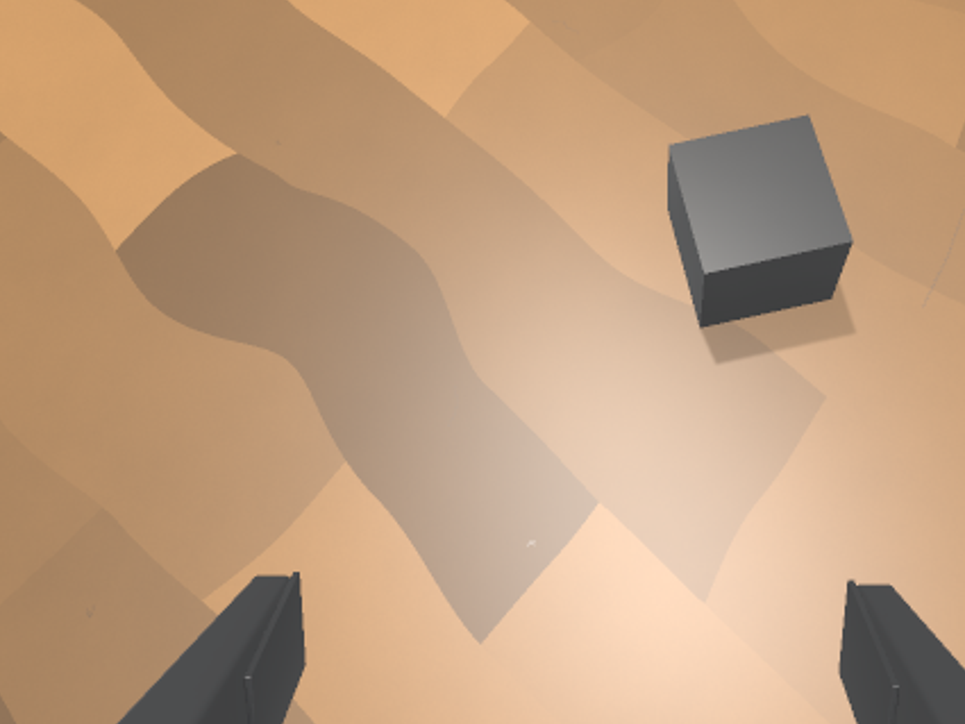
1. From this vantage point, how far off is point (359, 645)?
It's 0.223 meters away.
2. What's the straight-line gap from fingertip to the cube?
The fingertips are 0.108 meters from the cube.
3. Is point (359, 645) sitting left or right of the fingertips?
Left, judging by the image.
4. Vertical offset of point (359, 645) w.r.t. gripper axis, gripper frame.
Estimate: 0.057 meters down.
